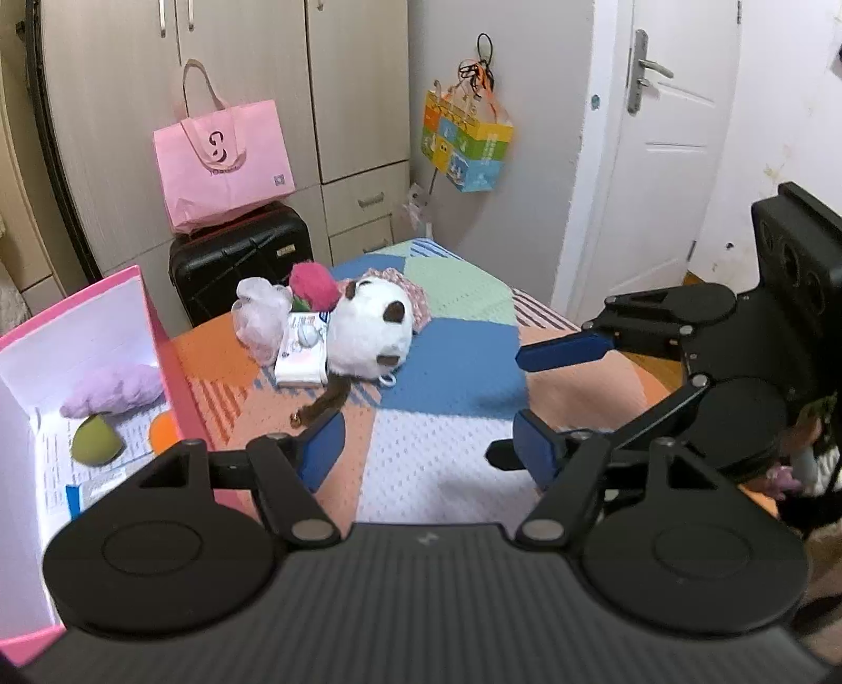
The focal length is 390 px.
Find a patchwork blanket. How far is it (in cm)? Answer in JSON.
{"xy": [413, 461], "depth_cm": 26.9}
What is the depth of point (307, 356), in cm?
32.0
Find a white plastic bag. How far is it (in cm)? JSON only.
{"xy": [261, 310], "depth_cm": 32.1}
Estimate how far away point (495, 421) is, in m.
0.296
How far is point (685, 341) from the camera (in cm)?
16.1
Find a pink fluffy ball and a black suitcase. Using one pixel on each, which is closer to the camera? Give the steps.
Pink fluffy ball: pixel (311, 281), depth ≈ 35.7 cm
Black suitcase: pixel (267, 241), depth ≈ 83.6 cm
Depths: 35.7 < 83.6
Answer: pink fluffy ball
